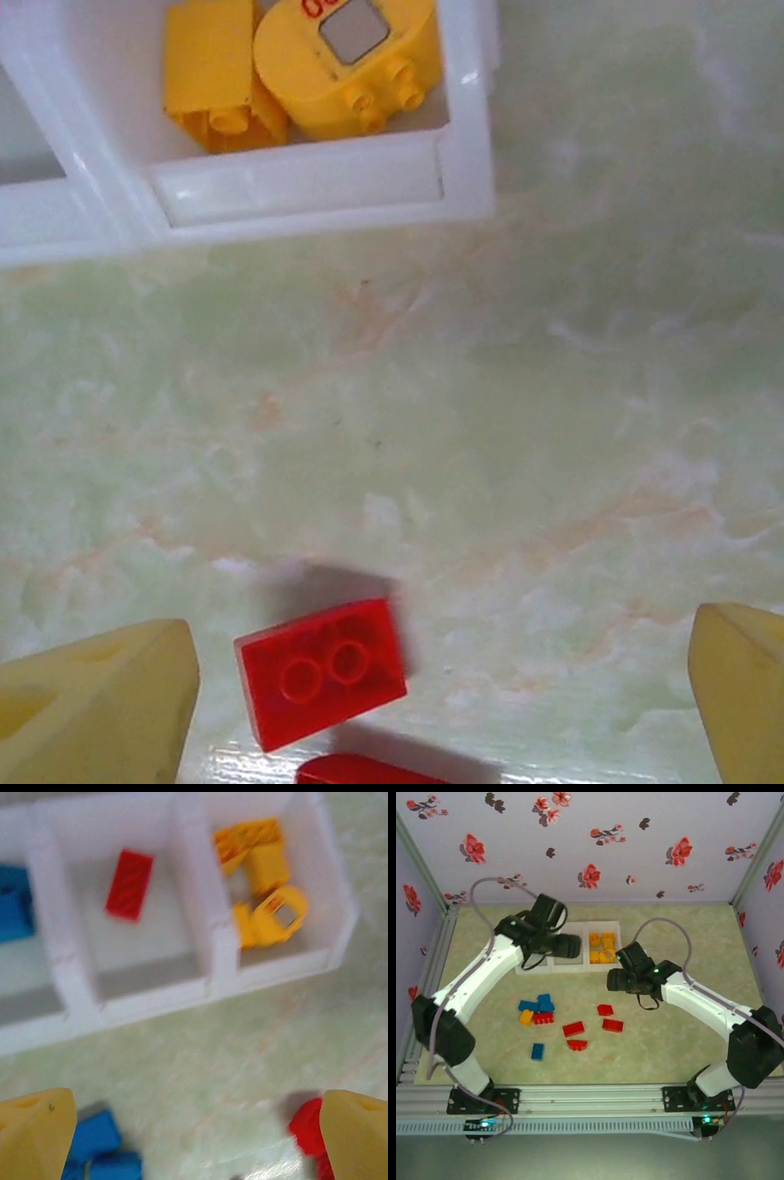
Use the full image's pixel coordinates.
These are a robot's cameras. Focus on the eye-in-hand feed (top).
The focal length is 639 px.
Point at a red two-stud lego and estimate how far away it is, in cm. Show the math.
Pixel: (321, 672)
Endpoints: (248, 697), (400, 645)
Apparent span = √((400 - 248)² + (697 - 645)²) = 161 px
True span ≈ 4.9 cm
Distance = focal length × true span / apparent span = 639 × 4.9 / 161 = 19.4 cm
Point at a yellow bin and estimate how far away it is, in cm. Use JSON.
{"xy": [302, 180], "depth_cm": 19.3}
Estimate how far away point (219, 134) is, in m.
0.230
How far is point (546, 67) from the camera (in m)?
0.223
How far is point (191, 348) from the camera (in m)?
0.240
